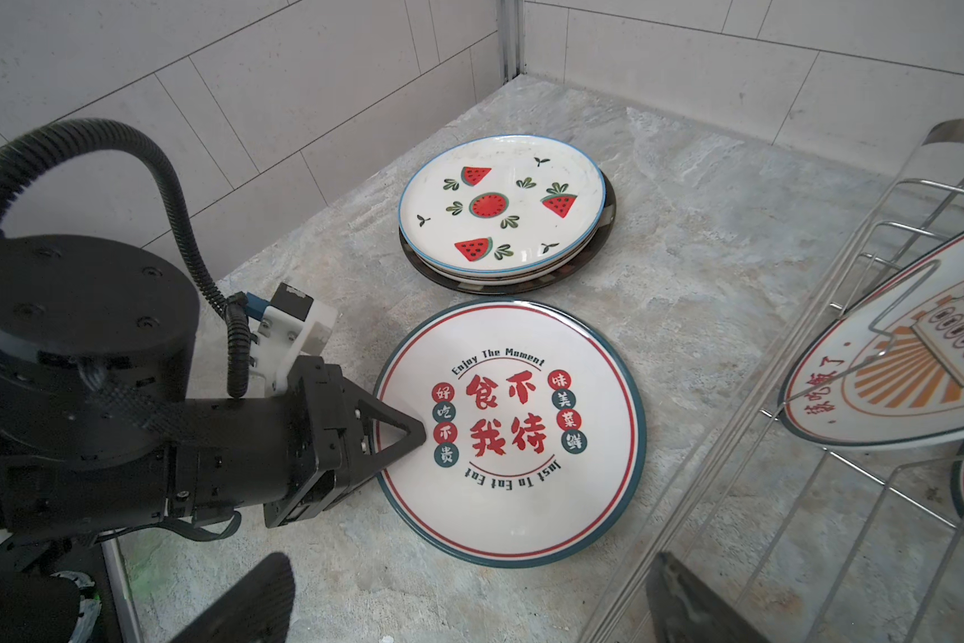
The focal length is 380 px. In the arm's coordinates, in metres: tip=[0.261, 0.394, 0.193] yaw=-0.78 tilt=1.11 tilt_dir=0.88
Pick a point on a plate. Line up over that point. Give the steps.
Plate: pixel (515, 486)
Going straight down, the gripper lands at: (504, 623)
Error right in the image ~ 0.014 m
Error up in the image ~ 0.076 m
Image right, in the arm's axes = (cos(yaw), sin(yaw)) = (cos(-0.78), sin(-0.78)) = (0.711, -0.703)
Image up, in the arm's axes = (-sin(yaw), cos(yaw)) = (0.703, 0.711)
Move = error right * image right + error up * image up = 0.014 * (0.711, -0.703) + 0.076 * (0.703, 0.711) = (0.063, 0.044) m
Goal = tip + move = (0.261, 0.394) + (0.063, 0.044) = (0.324, 0.438) m
Length of the move = sqrt(0.063**2 + 0.044**2) = 0.077 m
Lined up before the move (within 0.02 m)? 0.077 >= 0.02, so no
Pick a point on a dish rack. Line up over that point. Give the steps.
Dish rack: pixel (836, 549)
Going straight down, the gripper lands at: (504, 623)
Error right in the image ~ 0.202 m
Error up in the image ~ 0.031 m
Image right, in the arm's axes = (cos(yaw), sin(yaw)) = (cos(-0.78), sin(-0.78)) = (0.711, -0.703)
Image up, in the arm's axes = (-sin(yaw), cos(yaw)) = (0.703, 0.711)
Move = error right * image right + error up * image up = 0.202 * (0.711, -0.703) + 0.031 * (0.703, 0.711) = (0.165, -0.120) m
Goal = tip + move = (0.261, 0.394) + (0.165, -0.120) = (0.426, 0.274) m
Length of the move = sqrt(0.165**2 + (-0.120)**2) = 0.204 m
Lined up before the move (within 0.02 m)? 0.204 >= 0.02, so no
